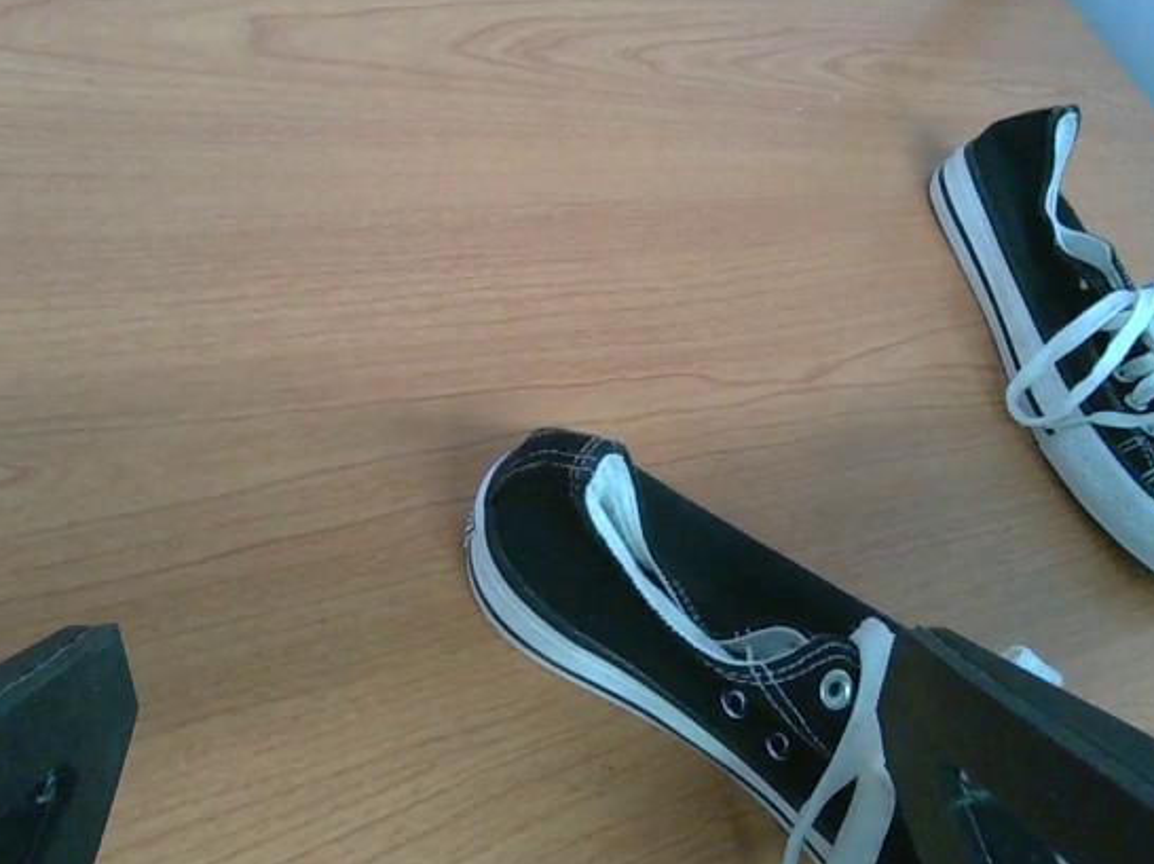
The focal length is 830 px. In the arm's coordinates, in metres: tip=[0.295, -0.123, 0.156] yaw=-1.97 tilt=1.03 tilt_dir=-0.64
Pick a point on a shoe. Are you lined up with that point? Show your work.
Shoe: pixel (607, 577)
Spot straight below the gripper: (300, 794)
Offset right in the image ≈ 0.067 m
Offset up in the image ≈ 0.050 m
Image right, in the arm's axes = (cos(yaw), sin(yaw)) = (cos(-1.97), sin(-1.97)) = (-0.389, -0.921)
Image up, in the arm's axes = (-sin(yaw), cos(yaw)) = (0.921, -0.389)
Move = offset right × image right + offset up × image up = 0.067 × (-0.389, -0.921) + 0.050 × (0.921, -0.389) = (0.020, -0.081) m
New position = tip + move = (0.295, -0.123) + (0.020, -0.081) = (0.315, -0.204) m
Length of the move = √(0.020² + (-0.081)²) = 0.083 m
Lined up (within 0.02 m)? 0.083 ≥ 0.02, so no
